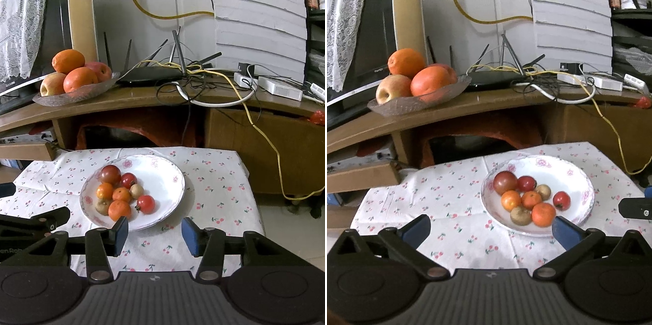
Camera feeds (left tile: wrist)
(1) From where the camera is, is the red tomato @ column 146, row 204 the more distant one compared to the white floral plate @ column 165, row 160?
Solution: nope
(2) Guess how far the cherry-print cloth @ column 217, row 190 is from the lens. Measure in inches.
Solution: 12.9
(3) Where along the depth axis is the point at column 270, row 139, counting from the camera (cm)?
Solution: 39.7
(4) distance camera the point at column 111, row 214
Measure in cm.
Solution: 26.7
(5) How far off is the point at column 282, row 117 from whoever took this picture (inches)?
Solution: 14.6
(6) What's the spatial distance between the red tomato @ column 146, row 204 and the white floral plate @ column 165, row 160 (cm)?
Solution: 10.7
